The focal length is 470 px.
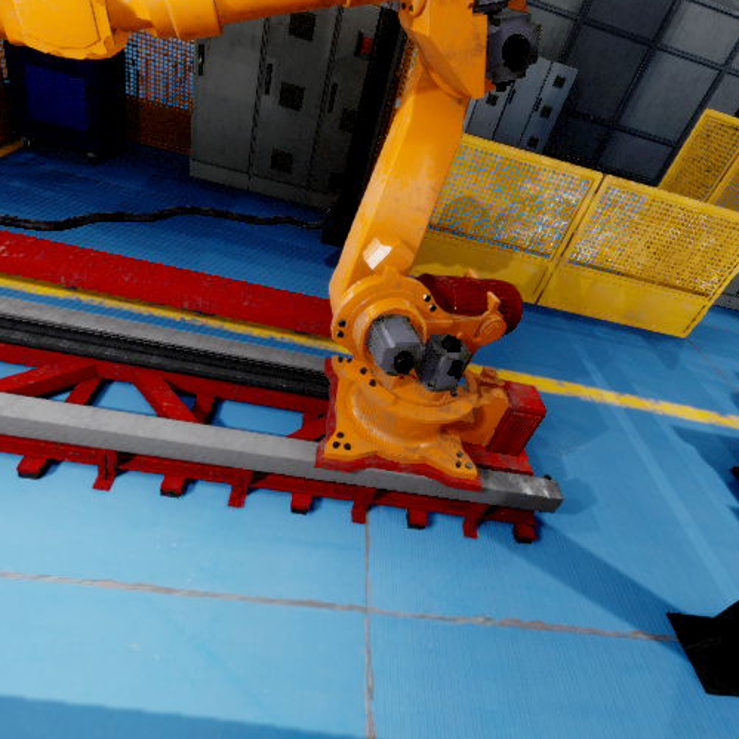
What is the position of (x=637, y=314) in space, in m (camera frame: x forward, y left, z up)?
(5.43, -3.13, 0.65)

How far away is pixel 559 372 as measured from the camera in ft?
14.2

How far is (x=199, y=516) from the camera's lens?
7.98ft

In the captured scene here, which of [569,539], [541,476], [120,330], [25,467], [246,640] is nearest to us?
[246,640]

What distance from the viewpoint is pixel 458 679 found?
218 centimetres

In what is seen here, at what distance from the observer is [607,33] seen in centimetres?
1056

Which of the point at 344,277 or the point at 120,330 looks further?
the point at 120,330

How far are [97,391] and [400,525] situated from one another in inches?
76.0

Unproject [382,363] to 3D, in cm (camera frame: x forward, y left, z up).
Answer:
(197, -6, 3)

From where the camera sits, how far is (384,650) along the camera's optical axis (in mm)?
2186

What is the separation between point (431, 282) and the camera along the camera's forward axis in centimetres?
231

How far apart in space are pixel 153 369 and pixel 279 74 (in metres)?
3.78

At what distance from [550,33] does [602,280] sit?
8.99m

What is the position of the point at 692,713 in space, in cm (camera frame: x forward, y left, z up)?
(232, -151, -160)

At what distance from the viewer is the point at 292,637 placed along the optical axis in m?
2.13

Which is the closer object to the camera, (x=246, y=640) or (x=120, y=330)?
(x=246, y=640)

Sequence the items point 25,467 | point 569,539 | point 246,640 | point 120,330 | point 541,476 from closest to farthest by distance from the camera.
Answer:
point 246,640 < point 25,467 < point 120,330 < point 569,539 < point 541,476

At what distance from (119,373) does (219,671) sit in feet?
5.54

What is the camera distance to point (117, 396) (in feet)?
9.38

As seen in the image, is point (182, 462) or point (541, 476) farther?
point (541, 476)

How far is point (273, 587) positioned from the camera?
227 centimetres

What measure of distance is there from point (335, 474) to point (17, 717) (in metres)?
1.41

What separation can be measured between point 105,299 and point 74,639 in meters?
2.33
